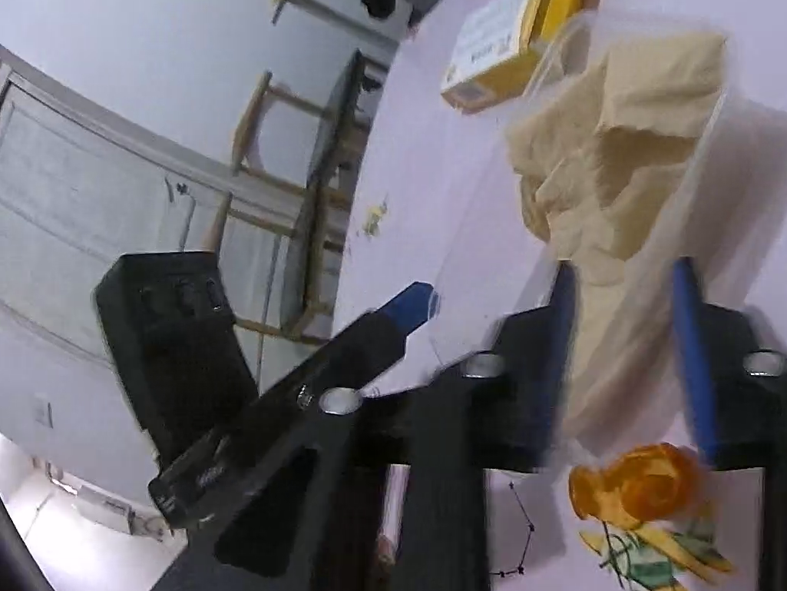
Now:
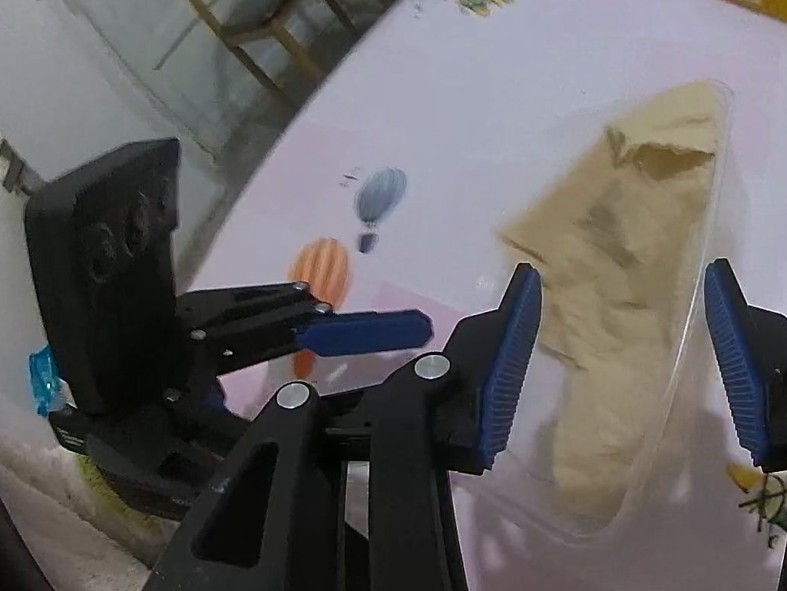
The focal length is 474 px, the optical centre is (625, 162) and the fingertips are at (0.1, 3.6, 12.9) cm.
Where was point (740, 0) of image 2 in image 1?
[486, 101]
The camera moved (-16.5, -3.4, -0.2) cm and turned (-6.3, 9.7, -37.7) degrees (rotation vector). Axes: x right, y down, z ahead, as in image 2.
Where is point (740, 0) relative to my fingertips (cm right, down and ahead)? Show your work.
Same point in image 1: (486, 101)
Lens distortion: small
Without the rotation = (486, 101) rotated by (6.3, -9.7, 37.7) degrees = (485, -61)
Disparity in x = 485 − 740 = -255 px
Pixels from centre = 485 − 625 = -140 px
Depth = (focal length × move right − pixels from centre × move ahead) / disparity = (474 × (-16.5) − (-140) × (-0.2)) / (-255) = (-7821 − 28) / (-255) = -7849 / (-255) = 30.8 cm
Right of the camera ≈ 8.0 cm
Down from the camera ≈ -11.2 cm
From the fingertips = (right, down, depth) − fingertips = (8.0, -11.2, 30.8) − (0.1, 3.6, 12.9) = (7.9, -14.8, 17.9) cm
Is that point where the fingertips would close? no
